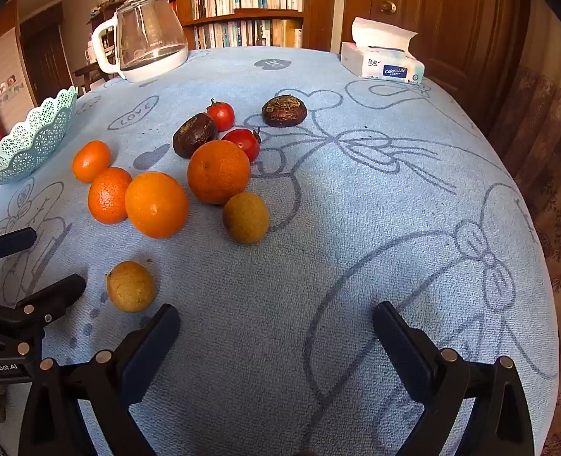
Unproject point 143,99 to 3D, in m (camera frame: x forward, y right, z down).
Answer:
(0.266, -0.195, -0.188)

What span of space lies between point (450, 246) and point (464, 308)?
4.4cm

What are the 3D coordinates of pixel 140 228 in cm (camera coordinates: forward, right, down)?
(11.8, -7.8, -0.1)

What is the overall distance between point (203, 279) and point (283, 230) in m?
0.052

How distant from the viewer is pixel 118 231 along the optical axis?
0.448 ft

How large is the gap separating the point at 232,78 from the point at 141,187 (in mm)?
255

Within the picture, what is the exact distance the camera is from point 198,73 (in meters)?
0.313

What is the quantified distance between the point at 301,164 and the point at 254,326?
11.7 cm

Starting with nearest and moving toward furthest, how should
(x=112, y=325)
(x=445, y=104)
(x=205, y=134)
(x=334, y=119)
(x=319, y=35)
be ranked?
1. (x=112, y=325)
2. (x=205, y=134)
3. (x=334, y=119)
4. (x=445, y=104)
5. (x=319, y=35)

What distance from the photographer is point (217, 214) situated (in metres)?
0.144

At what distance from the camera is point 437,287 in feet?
0.373

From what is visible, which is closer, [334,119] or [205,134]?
[205,134]

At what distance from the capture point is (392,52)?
0.934 ft

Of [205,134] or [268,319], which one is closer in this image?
[268,319]

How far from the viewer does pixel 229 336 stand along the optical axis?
3.96 inches

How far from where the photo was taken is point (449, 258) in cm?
12.5

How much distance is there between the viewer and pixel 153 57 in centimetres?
31.6

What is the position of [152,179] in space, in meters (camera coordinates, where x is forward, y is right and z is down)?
(0.117, -0.071, -0.027)

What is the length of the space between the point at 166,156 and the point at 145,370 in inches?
6.76

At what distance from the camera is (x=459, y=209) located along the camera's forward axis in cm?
15.1

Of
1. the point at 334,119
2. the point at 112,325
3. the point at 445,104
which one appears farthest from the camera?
the point at 445,104

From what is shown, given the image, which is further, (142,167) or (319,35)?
(319,35)

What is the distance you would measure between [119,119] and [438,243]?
0.366 metres
